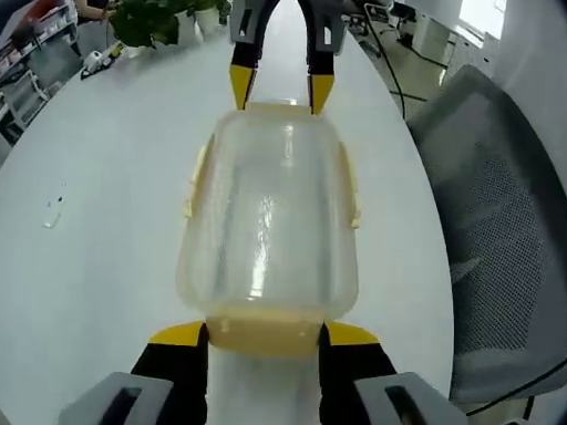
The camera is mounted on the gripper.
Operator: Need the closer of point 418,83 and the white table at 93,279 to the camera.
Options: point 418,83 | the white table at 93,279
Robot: the white table at 93,279
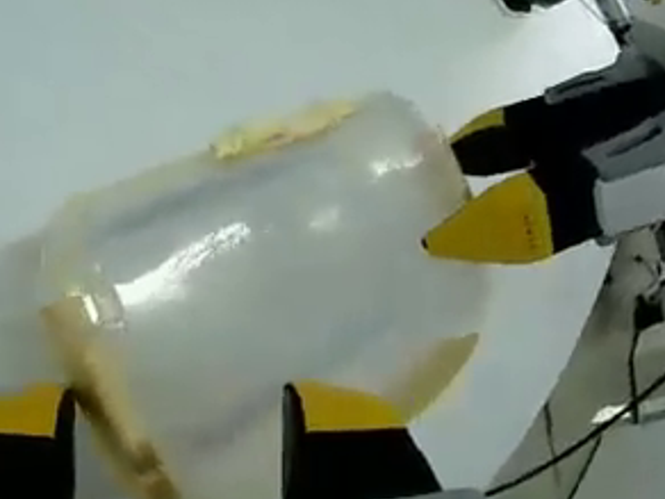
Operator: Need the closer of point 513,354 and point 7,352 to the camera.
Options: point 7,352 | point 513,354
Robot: point 7,352
